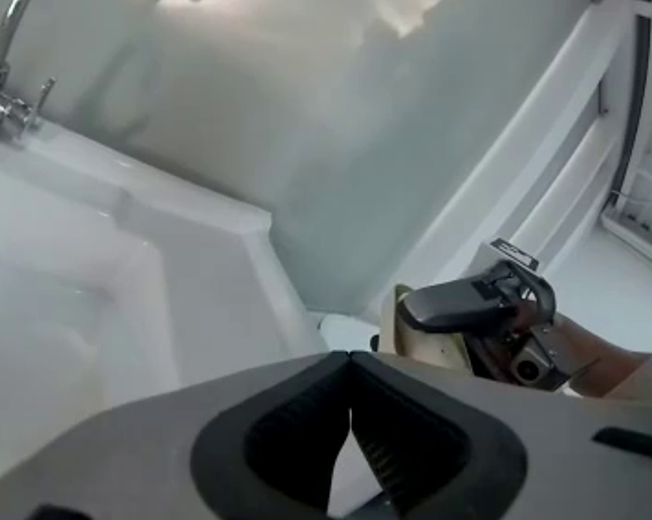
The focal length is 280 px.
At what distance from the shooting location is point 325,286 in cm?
107.2

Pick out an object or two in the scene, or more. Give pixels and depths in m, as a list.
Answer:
- sink [127, 207]: 0.375 m

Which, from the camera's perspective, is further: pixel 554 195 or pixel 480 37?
pixel 554 195

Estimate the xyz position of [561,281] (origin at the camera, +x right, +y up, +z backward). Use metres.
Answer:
(3.057, -0.378, -2.937)

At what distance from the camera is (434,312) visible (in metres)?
0.18

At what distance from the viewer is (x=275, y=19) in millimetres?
422

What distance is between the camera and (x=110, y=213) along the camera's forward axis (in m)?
0.33

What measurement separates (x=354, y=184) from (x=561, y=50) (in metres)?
1.25

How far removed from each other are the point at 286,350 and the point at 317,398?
31.0 cm

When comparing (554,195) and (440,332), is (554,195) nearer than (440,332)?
No

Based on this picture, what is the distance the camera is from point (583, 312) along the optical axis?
2.74m

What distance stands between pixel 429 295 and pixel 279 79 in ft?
1.81

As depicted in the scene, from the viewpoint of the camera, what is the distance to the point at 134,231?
0.36 m

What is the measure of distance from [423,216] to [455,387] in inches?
43.65

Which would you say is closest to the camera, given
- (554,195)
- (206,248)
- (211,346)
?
(211,346)

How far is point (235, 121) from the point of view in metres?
0.53

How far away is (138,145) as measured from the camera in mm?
473

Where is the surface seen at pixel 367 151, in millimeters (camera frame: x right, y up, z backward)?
(117, 312, -743)
